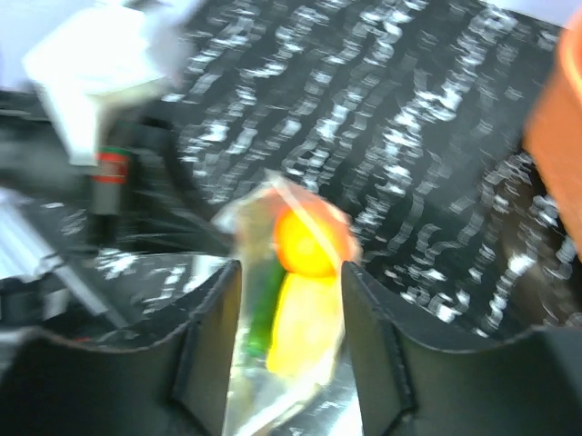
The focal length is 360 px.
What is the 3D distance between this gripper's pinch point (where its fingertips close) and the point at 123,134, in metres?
0.12

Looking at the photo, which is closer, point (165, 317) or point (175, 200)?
point (165, 317)

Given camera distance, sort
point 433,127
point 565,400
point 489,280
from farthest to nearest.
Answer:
point 433,127
point 489,280
point 565,400

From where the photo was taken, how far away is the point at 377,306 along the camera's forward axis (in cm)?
9.4

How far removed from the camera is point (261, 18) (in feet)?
2.13

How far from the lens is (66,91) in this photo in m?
0.16

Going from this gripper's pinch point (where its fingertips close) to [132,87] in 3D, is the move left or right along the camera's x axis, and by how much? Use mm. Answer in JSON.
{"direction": "left", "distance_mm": 71}

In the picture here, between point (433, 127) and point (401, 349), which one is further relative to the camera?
point (433, 127)

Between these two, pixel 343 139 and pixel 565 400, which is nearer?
pixel 565 400

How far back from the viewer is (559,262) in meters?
0.42

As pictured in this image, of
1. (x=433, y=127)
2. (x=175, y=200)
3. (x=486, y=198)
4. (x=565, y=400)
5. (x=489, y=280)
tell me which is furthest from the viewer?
(x=433, y=127)

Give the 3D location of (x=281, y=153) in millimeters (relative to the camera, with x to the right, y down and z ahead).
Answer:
(-20, -106, 555)

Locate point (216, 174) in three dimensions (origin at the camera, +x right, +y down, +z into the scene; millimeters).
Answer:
(-125, -75, 571)

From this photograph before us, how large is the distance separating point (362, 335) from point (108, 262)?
566 mm

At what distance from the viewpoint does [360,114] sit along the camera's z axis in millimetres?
544

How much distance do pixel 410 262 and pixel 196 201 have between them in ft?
1.04

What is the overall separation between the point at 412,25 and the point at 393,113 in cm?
16.5

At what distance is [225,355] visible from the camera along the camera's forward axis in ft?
0.38

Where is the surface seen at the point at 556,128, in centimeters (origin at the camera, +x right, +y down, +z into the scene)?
(27.7, -9.9, 37.2)

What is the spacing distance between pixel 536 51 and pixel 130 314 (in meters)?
0.71

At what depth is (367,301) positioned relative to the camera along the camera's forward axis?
98 mm

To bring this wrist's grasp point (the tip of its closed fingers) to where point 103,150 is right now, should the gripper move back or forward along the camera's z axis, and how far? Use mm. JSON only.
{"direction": "forward", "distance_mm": 29}

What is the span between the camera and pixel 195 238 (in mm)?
258

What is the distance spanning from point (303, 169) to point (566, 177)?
12.74 inches

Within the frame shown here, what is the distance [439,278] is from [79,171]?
0.41 meters

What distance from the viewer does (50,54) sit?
0.498 feet

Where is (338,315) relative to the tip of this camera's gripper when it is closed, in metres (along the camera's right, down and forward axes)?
(0.044, 0.070, 0.191)
